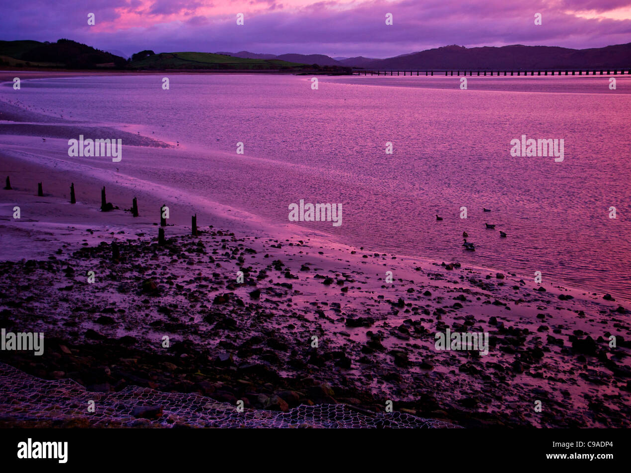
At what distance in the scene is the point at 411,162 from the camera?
30.6m

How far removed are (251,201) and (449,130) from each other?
3084 cm

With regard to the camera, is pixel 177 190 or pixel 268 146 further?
pixel 268 146

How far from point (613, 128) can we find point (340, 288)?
44274 millimetres

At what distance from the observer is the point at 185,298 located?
401 inches

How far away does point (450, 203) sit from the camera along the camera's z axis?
834 inches

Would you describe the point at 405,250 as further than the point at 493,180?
No

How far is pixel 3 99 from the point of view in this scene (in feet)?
197

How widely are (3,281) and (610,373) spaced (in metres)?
11.5

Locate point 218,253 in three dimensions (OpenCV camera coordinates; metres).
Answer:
(-2.55, 0.46, 13.02)

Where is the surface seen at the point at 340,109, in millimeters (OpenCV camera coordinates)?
(3471, -17366, 68064)

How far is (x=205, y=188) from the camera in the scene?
72.9 feet

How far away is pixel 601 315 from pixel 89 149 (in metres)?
28.8

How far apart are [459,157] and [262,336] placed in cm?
2664

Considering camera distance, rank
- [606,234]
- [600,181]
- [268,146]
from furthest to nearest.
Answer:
[268,146]
[600,181]
[606,234]

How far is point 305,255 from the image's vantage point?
527 inches

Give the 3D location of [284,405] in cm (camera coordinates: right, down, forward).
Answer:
(-41, 220, 646)

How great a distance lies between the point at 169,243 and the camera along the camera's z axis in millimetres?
13459

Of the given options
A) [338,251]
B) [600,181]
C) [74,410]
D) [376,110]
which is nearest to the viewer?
[74,410]

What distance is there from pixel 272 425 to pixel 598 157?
107 ft

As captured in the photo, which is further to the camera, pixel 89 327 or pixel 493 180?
pixel 493 180

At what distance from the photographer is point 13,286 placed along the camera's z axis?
993 centimetres

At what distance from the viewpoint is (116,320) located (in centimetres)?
910
